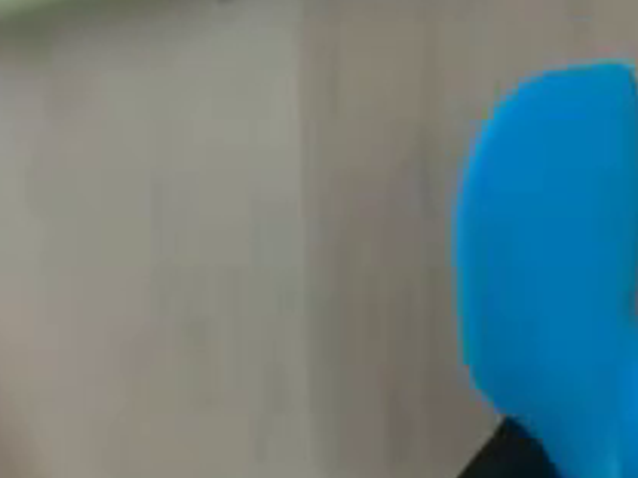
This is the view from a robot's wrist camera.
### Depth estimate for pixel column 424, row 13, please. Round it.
3 inches.

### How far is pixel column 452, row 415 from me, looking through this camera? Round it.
4 inches.

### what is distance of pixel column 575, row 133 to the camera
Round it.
3 inches.

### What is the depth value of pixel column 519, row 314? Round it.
3 inches.

